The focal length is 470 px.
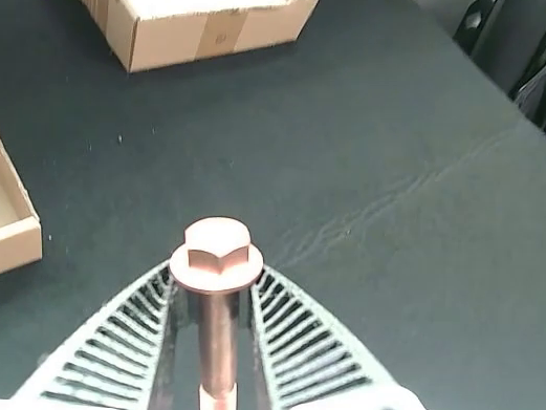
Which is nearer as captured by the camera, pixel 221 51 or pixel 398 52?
pixel 221 51

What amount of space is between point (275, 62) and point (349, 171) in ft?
0.440

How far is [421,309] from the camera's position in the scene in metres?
0.362

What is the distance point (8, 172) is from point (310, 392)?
0.825ft

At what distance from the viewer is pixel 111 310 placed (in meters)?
0.101

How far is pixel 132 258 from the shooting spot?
0.993 feet

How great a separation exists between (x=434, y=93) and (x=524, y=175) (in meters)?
0.127

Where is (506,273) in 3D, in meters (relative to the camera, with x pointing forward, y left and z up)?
(0.415, -0.202, -0.059)

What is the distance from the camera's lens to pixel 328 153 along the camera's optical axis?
0.412 metres

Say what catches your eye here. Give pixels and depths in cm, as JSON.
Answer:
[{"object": "black tabletop", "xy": [352, 113], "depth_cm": 45.5}, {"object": "copper-coloured bolt", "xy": [215, 338], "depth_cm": 12.1}, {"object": "faint wrinkle", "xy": [392, 200], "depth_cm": 40.8}]

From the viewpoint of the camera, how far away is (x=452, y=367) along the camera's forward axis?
0.343 meters

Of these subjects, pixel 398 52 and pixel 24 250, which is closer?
pixel 24 250

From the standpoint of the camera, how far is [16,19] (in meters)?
0.371

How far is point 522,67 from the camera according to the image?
0.818m

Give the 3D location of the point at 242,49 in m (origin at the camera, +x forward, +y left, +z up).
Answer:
(0.447, 0.029, 0.146)

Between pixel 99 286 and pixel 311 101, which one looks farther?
pixel 311 101

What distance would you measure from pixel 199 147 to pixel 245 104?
0.068 meters

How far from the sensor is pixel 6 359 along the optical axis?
25.0cm
